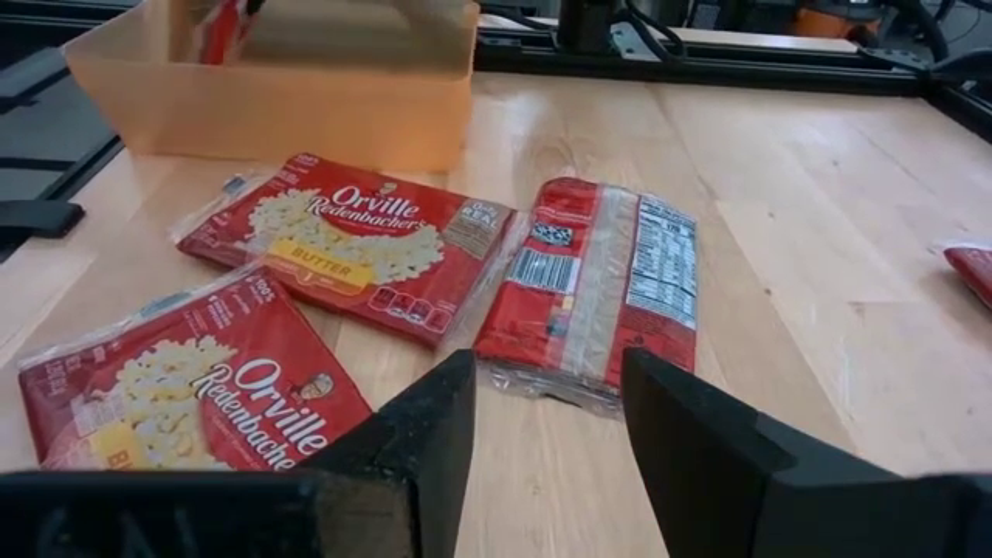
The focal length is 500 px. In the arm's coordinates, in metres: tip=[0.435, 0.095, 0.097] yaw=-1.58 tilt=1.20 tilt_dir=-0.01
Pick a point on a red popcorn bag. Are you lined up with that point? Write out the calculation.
Red popcorn bag: at (377, 245)
Spot straight below the gripper: (524, 549)
Offset right in the image ≈ -0.076 m
Offset up in the image ≈ 0.147 m
Image right, in the arm's axes = (cos(yaw), sin(yaw)) = (cos(-1.58), sin(-1.58)) = (-0.009, -1.000)
Image up, in the arm's axes = (-sin(yaw), cos(yaw)) = (1.000, -0.009)
Move = offset right × image right + offset up × image up = -0.076 × (-0.009, -1.000) + 0.147 × (1.000, -0.009) = (0.148, 0.075) m
Goal = tip + move = (0.435, 0.095) + (0.148, 0.075) = (0.583, 0.170) m
Length of the move = √(0.148² + 0.075²) = 0.166 m
Lined up (within 0.02 m)? 0.166 ≥ 0.02, so no
